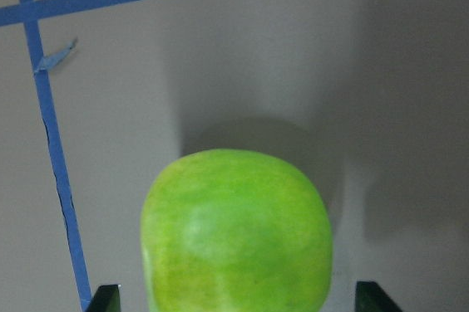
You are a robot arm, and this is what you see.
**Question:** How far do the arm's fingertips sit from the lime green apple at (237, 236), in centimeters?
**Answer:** 4.6

